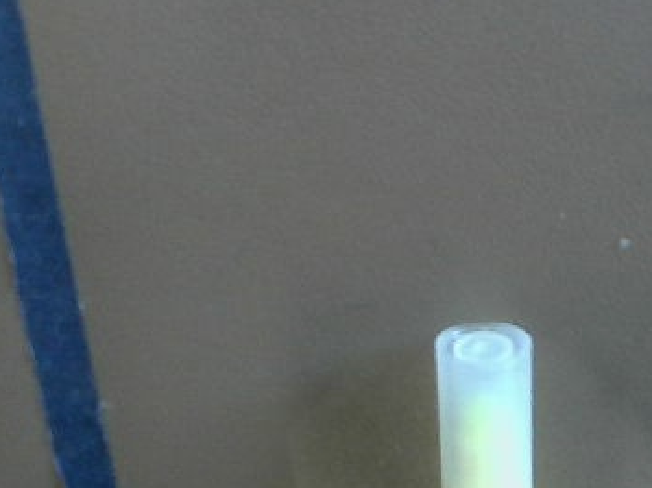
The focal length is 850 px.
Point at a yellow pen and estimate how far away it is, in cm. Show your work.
Pixel: (482, 466)
Endpoints: (439, 468), (532, 467)
Apparent span = sqrt((532 - 439)**2 + (468 - 467)**2) = 93 px
Actual span ~ 1.6 cm
Depth = focal length * actual span / apparent span = 850 * 1.6 / 93 = 14.6 cm
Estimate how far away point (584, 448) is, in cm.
15.3
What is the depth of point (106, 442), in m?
0.151
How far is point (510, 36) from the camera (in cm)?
13.3
